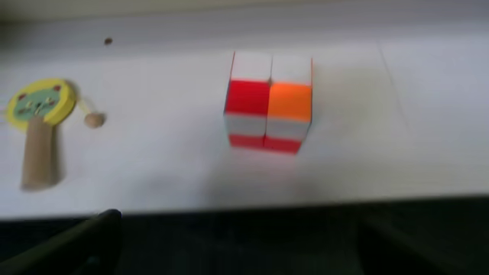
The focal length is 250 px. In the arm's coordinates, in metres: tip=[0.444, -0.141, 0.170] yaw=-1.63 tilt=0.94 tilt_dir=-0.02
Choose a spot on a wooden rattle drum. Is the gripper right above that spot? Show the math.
Wooden rattle drum: at (38, 121)
Going straight down, the gripper lands at: (251, 242)
Gap right in the picture ≈ -0.174 m
Gap up in the picture ≈ 0.083 m
Picture right, in the arm's axes = (cos(yaw), sin(yaw)) = (cos(-1.63), sin(-1.63)) = (-0.059, -0.998)
Picture up, in the arm's axes = (-sin(yaw), cos(yaw)) = (0.998, -0.059)
Move = gap right × picture right + gap up × picture up = -0.174 × (-0.059, -0.998) + 0.083 × (0.998, -0.059) = (0.093, 0.169) m
Goal = tip + move = (0.444, -0.141) + (0.093, 0.169) = (0.537, 0.028) m
Distance to move = √(0.093² + 0.169²) = 0.193 m
Lined up (within 0.02 m)? 0.193 ≥ 0.02, so no
